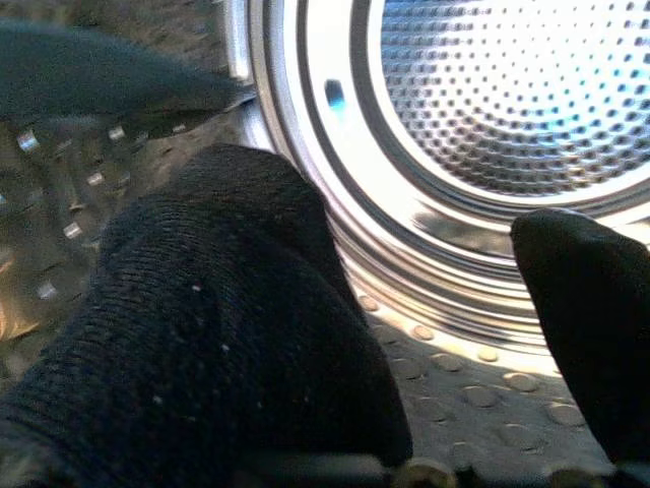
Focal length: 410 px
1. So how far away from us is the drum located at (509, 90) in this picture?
approx. 0.410 m
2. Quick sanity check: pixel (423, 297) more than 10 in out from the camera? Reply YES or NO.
YES
